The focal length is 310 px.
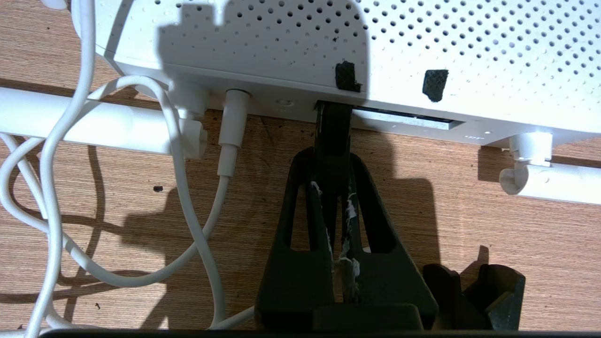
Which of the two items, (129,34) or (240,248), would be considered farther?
(240,248)

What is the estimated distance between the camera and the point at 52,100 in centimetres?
10.6

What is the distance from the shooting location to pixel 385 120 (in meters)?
0.118

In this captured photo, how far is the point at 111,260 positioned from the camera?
12.2 cm

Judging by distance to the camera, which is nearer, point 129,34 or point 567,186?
point 129,34

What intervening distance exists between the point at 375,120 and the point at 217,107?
0.066 m

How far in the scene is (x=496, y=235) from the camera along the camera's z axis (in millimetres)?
137

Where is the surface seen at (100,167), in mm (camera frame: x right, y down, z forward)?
(-83, -3, 125)

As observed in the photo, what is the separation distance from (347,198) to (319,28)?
0.056 meters

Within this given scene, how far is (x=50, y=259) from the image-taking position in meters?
0.101

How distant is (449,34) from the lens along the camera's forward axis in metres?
0.103

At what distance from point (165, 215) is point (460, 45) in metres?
0.129

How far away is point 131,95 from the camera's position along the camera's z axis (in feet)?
0.418

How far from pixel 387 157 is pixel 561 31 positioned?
7.6 cm

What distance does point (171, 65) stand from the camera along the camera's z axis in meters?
0.096

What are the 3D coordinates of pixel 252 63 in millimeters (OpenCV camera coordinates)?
(-15, -36, 96)
